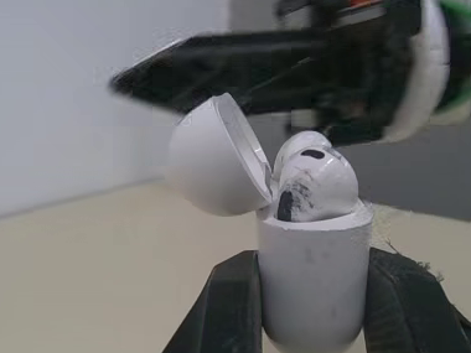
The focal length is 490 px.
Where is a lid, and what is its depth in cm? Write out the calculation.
Position in the image: (212, 160)
Edge pixels: (186, 115), (241, 214)
Size in the image = √((241 - 186)² + (214 - 115)²) = 113 px
True size ≈ 2.0 cm
Depth = focal length · true size / size in the image = 490 · 2.0 / 113 = 8.7 cm
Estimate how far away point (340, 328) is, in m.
0.085
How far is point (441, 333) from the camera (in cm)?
6.6
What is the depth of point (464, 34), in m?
0.193
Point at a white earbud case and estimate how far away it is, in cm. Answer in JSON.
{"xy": [310, 287], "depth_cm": 8.2}
